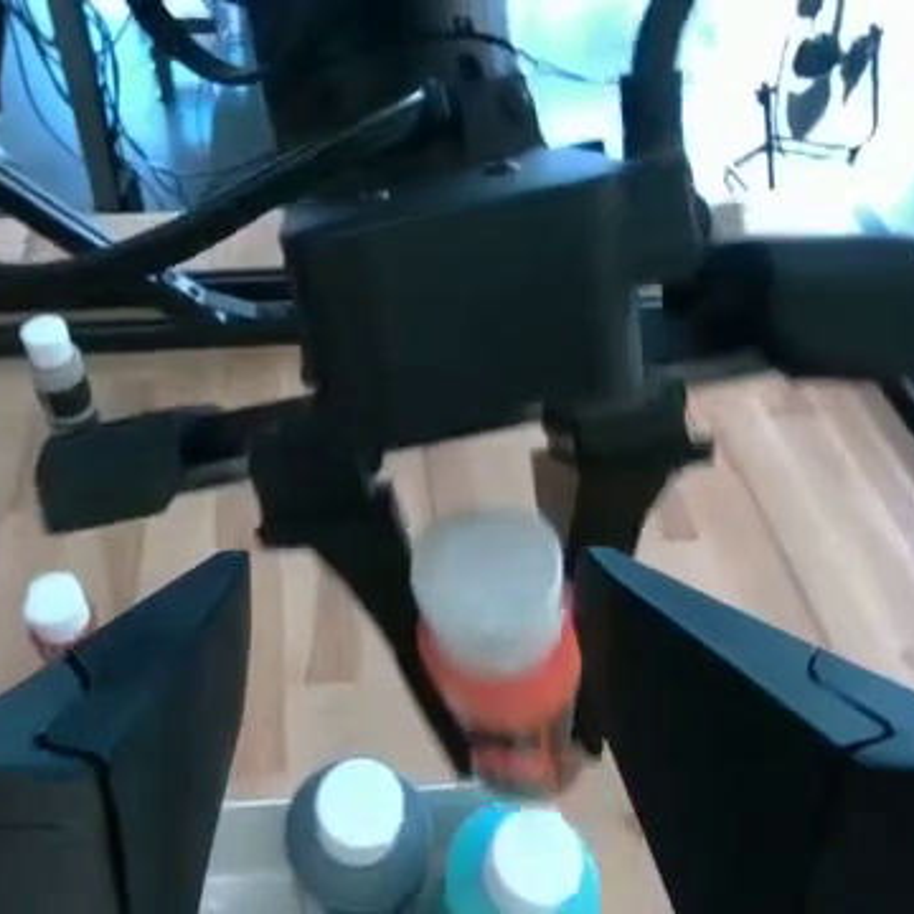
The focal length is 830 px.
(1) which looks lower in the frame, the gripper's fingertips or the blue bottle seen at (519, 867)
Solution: the blue bottle seen at (519, 867)
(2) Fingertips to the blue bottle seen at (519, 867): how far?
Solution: 17.3 cm
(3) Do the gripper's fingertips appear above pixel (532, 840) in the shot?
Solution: yes
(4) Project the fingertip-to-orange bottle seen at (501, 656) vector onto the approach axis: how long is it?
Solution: 3.3 cm
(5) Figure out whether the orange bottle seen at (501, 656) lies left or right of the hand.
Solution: right
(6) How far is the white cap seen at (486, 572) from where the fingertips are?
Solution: 4.5 cm
